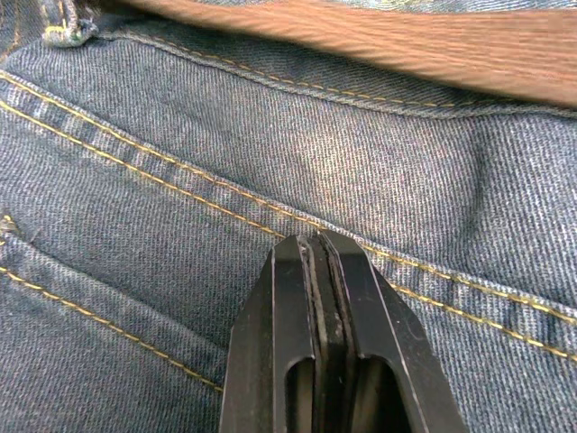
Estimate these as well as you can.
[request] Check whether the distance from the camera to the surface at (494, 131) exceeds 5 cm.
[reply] Yes
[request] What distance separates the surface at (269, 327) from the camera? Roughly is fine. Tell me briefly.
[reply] The camera is separated from the surface at (269, 327) by 6 cm.
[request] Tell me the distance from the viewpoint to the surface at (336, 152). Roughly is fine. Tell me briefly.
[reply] Seen from the camera, the surface at (336, 152) lies at a depth of 11 cm.
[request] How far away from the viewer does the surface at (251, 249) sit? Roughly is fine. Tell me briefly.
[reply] In camera coordinates, the surface at (251, 249) has a depth of 10 cm.
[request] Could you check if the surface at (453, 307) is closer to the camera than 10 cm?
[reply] Yes
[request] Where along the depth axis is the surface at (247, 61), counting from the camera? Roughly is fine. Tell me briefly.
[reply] The camera sees the surface at (247, 61) at a depth of 11 cm.
